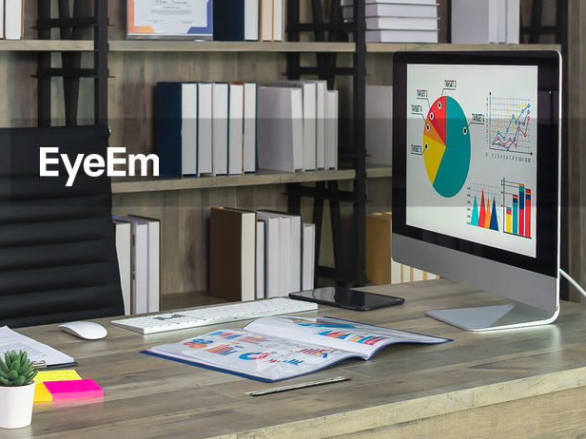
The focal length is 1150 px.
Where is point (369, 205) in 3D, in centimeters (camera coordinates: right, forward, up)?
(28, 433, 5)

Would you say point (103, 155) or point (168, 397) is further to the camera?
point (103, 155)

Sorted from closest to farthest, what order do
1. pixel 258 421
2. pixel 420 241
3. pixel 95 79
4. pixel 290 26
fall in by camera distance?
pixel 258 421
pixel 420 241
pixel 95 79
pixel 290 26

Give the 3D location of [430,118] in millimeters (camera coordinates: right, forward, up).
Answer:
(286, 2440, 213)

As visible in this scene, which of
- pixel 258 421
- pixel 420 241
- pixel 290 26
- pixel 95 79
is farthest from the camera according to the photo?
pixel 290 26

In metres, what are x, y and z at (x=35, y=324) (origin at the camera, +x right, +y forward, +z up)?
(-0.62, 2.74, -0.25)

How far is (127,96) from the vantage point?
3.78m

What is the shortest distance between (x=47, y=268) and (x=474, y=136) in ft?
3.54

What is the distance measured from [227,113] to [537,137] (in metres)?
1.75

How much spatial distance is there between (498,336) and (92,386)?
0.83 meters

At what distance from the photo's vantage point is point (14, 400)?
153cm

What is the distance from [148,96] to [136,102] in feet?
0.17

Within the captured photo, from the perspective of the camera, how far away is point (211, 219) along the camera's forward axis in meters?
3.96

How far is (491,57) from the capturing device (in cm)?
224

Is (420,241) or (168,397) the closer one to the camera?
(168,397)

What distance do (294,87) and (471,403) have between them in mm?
2166

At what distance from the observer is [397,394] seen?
1773mm

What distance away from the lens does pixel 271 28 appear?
3.84 metres

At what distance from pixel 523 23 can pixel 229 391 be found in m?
3.35

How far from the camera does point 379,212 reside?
14.0 ft

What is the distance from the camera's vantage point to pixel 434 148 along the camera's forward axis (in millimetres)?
2424

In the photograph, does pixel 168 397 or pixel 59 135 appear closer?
pixel 168 397

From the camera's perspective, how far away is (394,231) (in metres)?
2.59
